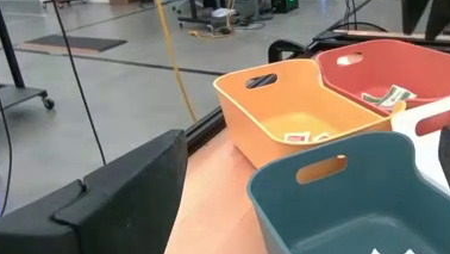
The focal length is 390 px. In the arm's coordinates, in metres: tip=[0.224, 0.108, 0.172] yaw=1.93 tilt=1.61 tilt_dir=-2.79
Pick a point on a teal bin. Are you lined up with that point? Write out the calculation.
Teal bin: pixel (370, 206)
Going straight down, the gripper lands: below the image
Gap right in the image ≈ 0.063 m
Gap up in the image ≈ 0.190 m
Image right, in the arm's axes = (cos(yaw), sin(yaw)) = (cos(1.93), sin(1.93)) = (-0.352, 0.936)
Image up, in the arm's axes = (-sin(yaw), cos(yaw)) = (-0.936, -0.352)
Move = gap right × image right + gap up × image up = 0.063 × (-0.352, 0.936) + 0.190 × (-0.936, -0.352) = (-0.200, -0.008) m
New position = tip + move = (0.224, 0.108) + (-0.200, -0.008) = (0.024, 0.100) m
Distance to move = √((-0.200)² + (-0.008)²) = 0.200 m
Lined up (within 0.02 m)? 0.200 ≥ 0.02, so no
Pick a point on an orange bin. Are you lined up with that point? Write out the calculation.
Orange bin: pixel (291, 105)
Going straight down, the gripper lands: below the image
Gap right in the image ≈ 0.001 m
Gap up in the image ≈ 0.404 m
Image right, in the arm's axes = (cos(yaw), sin(yaw)) = (cos(1.93), sin(1.93)) = (-0.352, 0.936)
Image up, in the arm's axes = (-sin(yaw), cos(yaw)) = (-0.936, -0.352)
Move = gap right × image right + gap up × image up = 0.001 × (-0.352, 0.936) + 0.404 × (-0.936, -0.352) = (-0.378, -0.141) m
New position = tip + move = (0.224, 0.108) + (-0.378, -0.141) = (-0.154, -0.033) m
Distance to move = √((-0.378)² + (-0.141)²) = 0.403 m
Lined up (within 0.02 m)? 0.403 ≥ 0.02, so no
